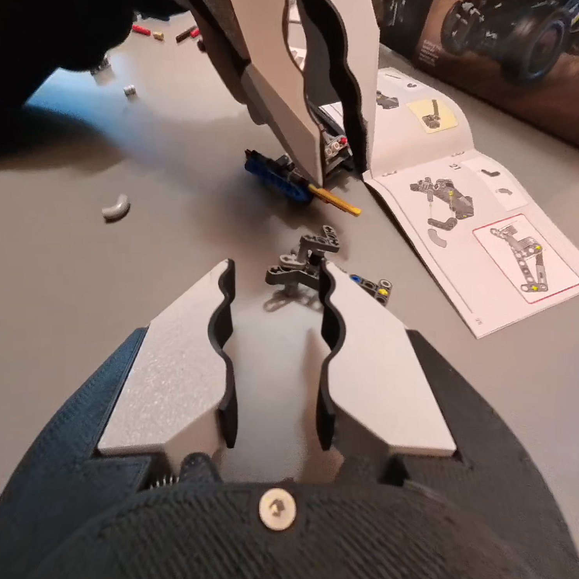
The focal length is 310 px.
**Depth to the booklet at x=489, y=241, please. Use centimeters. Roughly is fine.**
22 centimeters.

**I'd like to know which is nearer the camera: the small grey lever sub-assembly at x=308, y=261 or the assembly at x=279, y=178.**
The small grey lever sub-assembly.

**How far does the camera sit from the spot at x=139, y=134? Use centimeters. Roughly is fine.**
26 centimeters.

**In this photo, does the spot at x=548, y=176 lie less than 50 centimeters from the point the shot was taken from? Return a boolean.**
True

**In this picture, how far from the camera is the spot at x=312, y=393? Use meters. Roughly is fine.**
0.17 meters.

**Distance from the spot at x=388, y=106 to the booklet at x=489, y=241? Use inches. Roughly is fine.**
5 inches.

